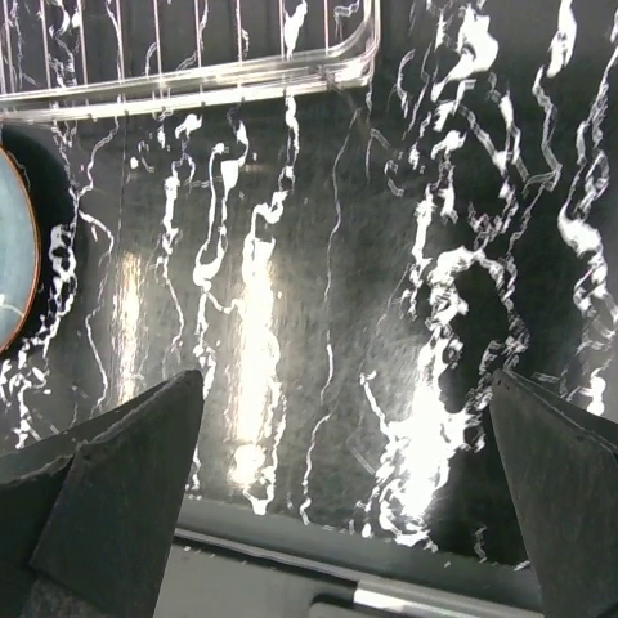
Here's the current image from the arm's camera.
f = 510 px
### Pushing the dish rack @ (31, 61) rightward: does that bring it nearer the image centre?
yes

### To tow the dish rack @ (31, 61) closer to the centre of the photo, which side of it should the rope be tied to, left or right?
right

